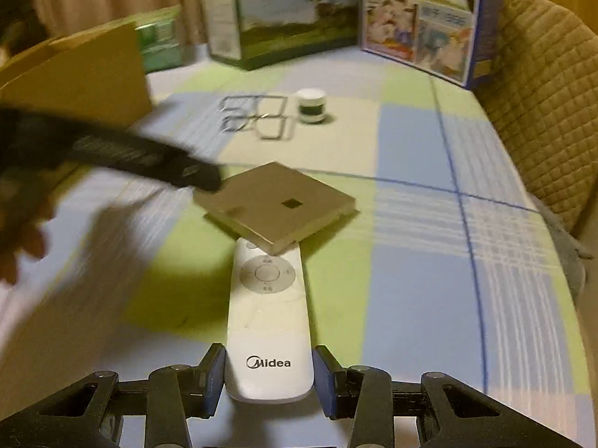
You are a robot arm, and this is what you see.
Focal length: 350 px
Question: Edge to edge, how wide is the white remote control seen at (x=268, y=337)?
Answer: I'd put it at 36 millimetres.

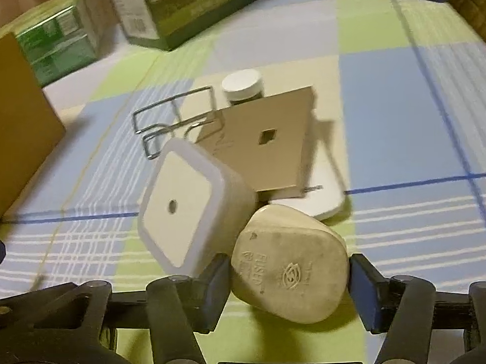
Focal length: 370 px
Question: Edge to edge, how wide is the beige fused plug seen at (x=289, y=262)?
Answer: I'd put it at 44 millimetres.

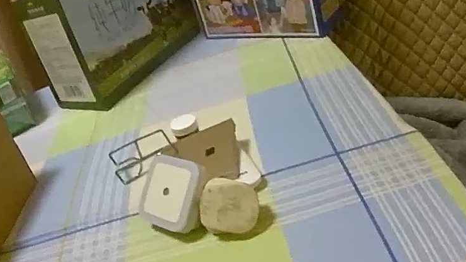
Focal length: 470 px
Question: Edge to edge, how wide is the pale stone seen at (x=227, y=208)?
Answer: I'd put it at 51 millimetres.

